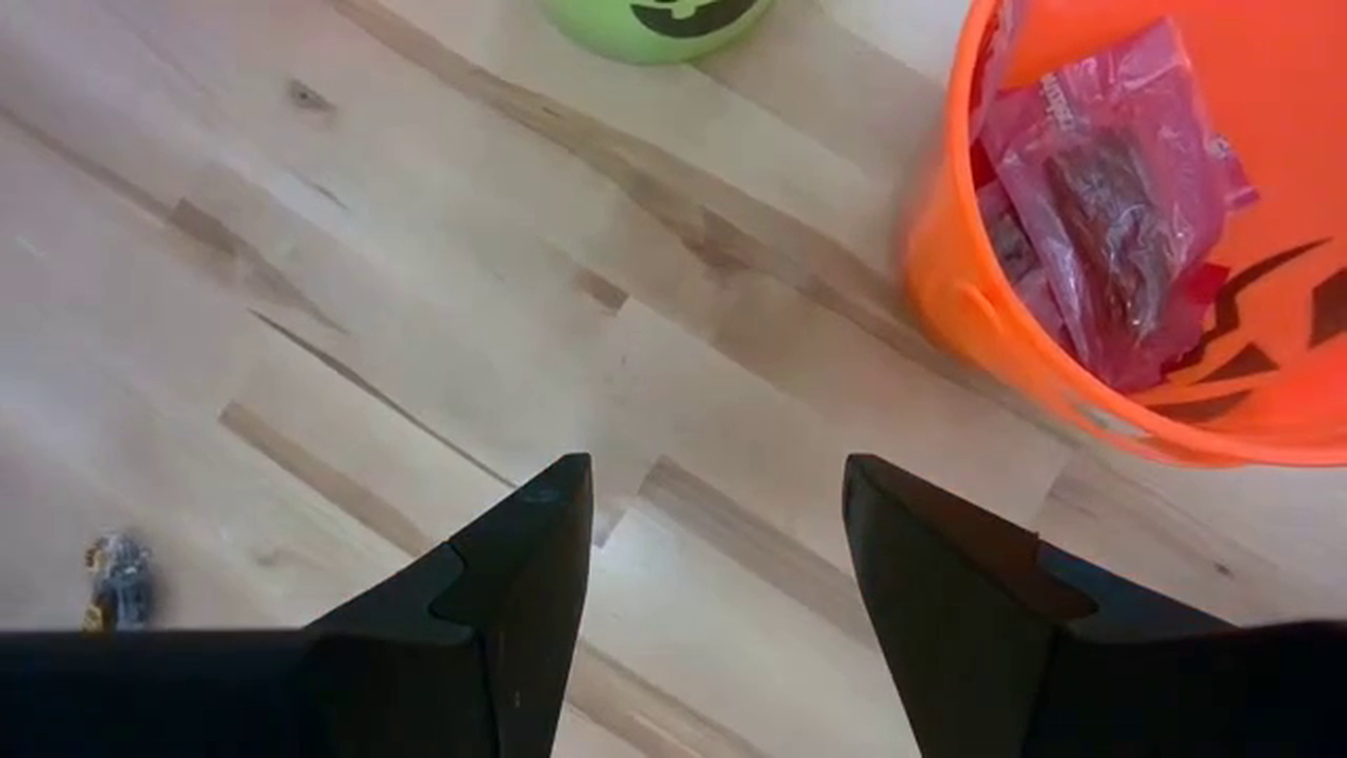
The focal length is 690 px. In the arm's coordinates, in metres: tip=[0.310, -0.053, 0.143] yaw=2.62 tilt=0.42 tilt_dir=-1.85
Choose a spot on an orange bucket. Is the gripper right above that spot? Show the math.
Orange bucket: at (1251, 407)
Where the gripper would land: (741, 447)
Offset right in the image ≈ 0.137 m
Offset up in the image ≈ 0.015 m
Image right, in the arm's axes = (cos(yaw), sin(yaw)) = (cos(2.62), sin(2.62)) = (-0.867, 0.498)
Image up, in the arm's axes = (-sin(yaw), cos(yaw)) = (-0.498, -0.867)
Move = offset right × image right + offset up × image up = 0.137 × (-0.867, 0.498) + 0.015 × (-0.498, -0.867) = (-0.126, 0.055) m
Goal = tip + move = (0.310, -0.053) + (-0.126, 0.055) = (0.184, 0.002) m
Length of the move = √((-0.126)² + 0.055²) = 0.137 m
Lined up (within 0.02 m)? 0.137 ≥ 0.02, so no
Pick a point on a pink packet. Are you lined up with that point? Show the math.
Pink packet: at (1124, 180)
Where the gripper would land: (741, 447)
Offset right in the image ≈ 0.126 m
Offset up in the image ≈ 0.091 m
Image right, in the arm's axes = (cos(yaw), sin(yaw)) = (cos(2.62), sin(2.62)) = (-0.867, 0.498)
Image up, in the arm's axes = (-sin(yaw), cos(yaw)) = (-0.498, -0.867)
Move = offset right × image right + offset up × image up = 0.126 × (-0.867, 0.498) + 0.091 × (-0.498, -0.867) = (-0.155, -0.016) m
Goal = tip + move = (0.310, -0.053) + (-0.155, -0.016) = (0.155, -0.069) m
Length of the move = √((-0.155)² + (-0.016)²) = 0.156 m
Lined up (within 0.02 m)? 0.156 ≥ 0.02, so no
